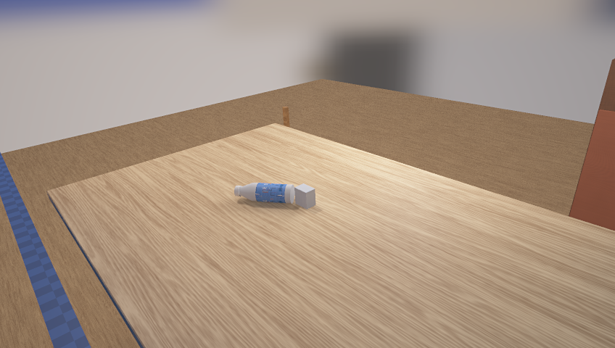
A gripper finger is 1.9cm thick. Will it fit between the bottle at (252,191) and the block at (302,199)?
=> Nope.
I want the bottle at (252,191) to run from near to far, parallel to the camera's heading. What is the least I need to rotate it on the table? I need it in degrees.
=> 77
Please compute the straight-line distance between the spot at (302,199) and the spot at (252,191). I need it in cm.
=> 14.0
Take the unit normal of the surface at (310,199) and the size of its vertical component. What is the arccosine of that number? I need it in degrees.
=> 90
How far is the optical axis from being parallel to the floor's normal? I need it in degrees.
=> 65
